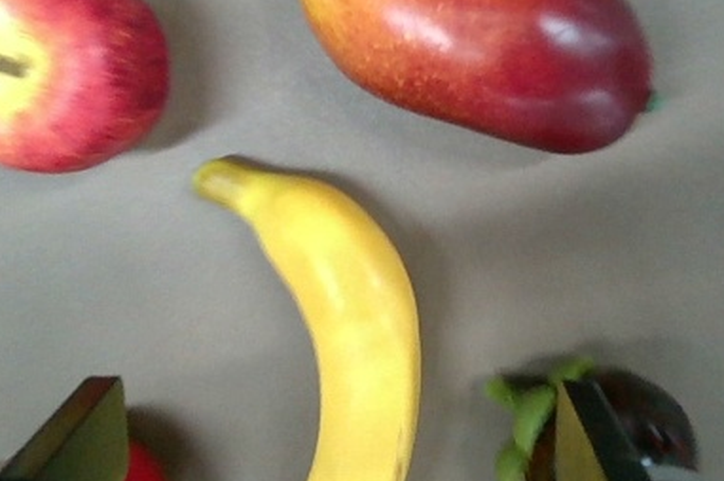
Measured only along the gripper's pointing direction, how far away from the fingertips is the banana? 8.6 centimetres
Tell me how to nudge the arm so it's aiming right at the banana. left 0.8 centimetres, up 1.6 centimetres
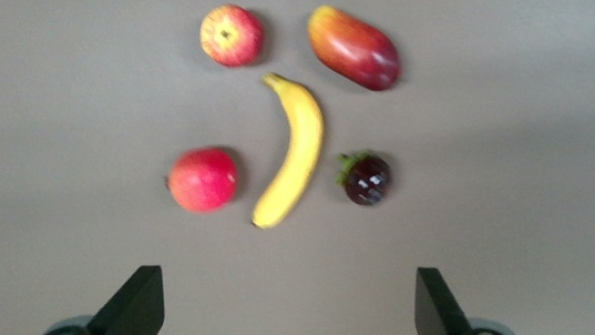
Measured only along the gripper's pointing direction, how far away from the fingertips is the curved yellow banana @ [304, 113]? 34.7 centimetres
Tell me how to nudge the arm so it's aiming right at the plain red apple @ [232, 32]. left 8.2 centimetres, up 13.8 centimetres
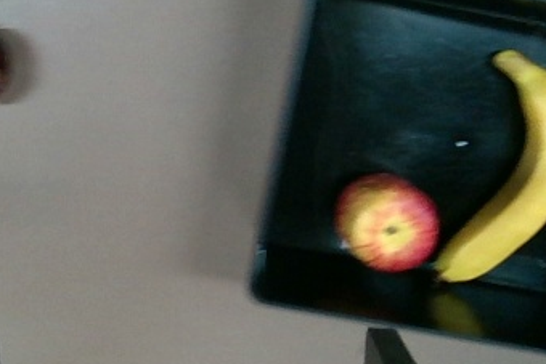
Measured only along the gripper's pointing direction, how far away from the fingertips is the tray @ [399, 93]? 34.9 centimetres
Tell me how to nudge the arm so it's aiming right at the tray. right 15.5 centimetres, up 5.8 centimetres
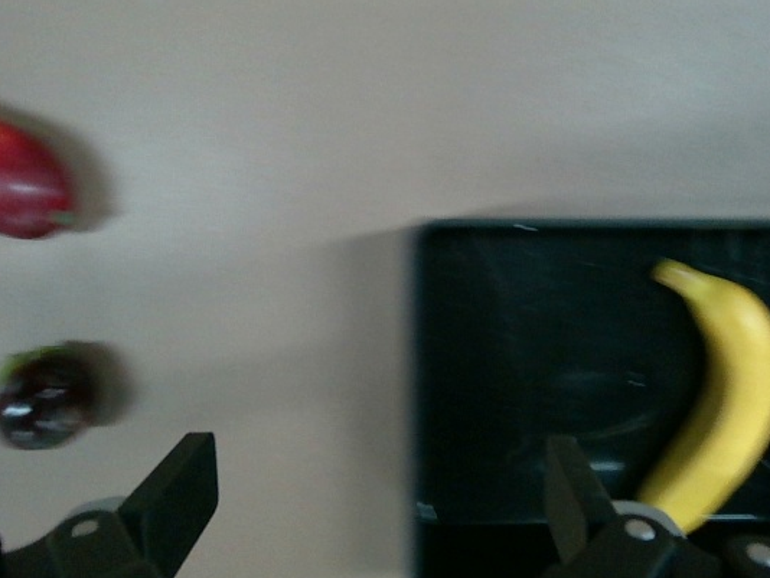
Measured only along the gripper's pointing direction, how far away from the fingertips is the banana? 18.8 centimetres
